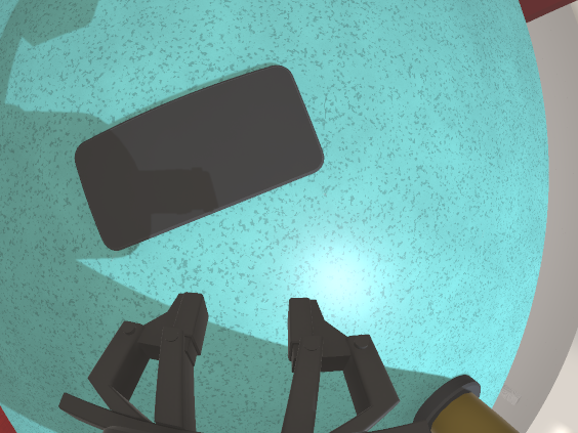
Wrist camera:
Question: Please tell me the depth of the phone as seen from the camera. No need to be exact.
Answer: The phone appears at a camera distance of 15 cm.

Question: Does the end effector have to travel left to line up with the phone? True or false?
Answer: true

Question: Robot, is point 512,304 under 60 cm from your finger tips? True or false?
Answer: true

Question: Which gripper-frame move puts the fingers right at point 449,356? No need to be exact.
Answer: The TCP reaches point 449,356 after a tool-frame translation of 18 cm right, 17 cm down and 4 cm forward.

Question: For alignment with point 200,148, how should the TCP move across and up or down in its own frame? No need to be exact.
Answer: Getting the TCP in line with point 200,148 takes 3 cm left and 3 cm up.

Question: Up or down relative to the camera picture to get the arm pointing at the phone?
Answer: Going by the hand-eye camera, the hand must shift toward the phone up.

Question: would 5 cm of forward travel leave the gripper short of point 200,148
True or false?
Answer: true

